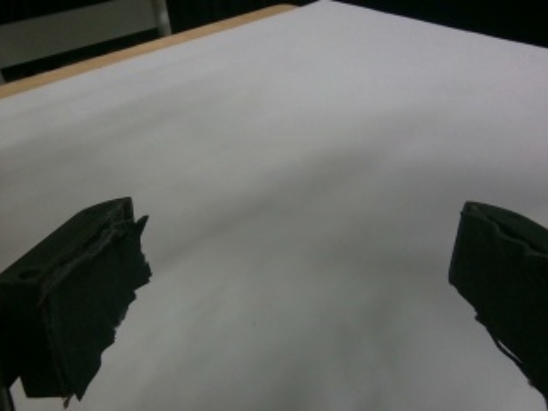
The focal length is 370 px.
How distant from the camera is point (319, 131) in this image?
0.327m

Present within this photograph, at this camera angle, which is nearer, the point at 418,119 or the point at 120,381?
the point at 120,381

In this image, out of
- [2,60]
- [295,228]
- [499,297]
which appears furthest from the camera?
[2,60]

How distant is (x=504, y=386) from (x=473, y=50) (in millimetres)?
417

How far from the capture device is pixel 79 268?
6.8cm

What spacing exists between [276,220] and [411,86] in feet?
0.786

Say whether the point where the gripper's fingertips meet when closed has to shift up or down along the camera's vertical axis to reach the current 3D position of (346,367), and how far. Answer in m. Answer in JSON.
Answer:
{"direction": "down", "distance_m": 0.068}

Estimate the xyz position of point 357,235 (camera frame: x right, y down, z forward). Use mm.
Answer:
(52, 19, 235)

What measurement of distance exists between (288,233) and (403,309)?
8.0 cm

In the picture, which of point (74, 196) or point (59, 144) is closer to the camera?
point (74, 196)

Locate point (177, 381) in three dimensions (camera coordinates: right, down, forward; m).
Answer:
(-0.045, 0.081, 0.169)

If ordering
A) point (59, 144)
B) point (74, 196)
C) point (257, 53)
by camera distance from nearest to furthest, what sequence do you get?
point (74, 196) → point (59, 144) → point (257, 53)

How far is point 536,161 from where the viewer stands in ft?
0.947

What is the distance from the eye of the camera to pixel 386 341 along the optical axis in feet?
0.600

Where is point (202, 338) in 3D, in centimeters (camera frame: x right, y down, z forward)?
(-3.6, 6.7, 18.5)

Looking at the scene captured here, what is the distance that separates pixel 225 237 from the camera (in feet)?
0.775

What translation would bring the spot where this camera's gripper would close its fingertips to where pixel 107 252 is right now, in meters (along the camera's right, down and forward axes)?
(-0.041, 0.002, -0.037)

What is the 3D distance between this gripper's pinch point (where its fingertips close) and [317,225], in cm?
13.1

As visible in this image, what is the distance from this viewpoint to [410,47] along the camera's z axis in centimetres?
46.8

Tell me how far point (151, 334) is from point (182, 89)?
286 mm

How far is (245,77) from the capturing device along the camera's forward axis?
1.358 feet

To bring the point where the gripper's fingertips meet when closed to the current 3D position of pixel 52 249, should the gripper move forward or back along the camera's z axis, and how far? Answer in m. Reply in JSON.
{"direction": "back", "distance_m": 0.045}

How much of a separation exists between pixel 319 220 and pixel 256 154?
87mm

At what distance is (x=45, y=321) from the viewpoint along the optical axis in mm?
61

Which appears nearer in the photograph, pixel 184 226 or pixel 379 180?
pixel 184 226

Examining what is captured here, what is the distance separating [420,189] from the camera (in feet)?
0.875

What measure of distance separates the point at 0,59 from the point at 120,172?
1095mm
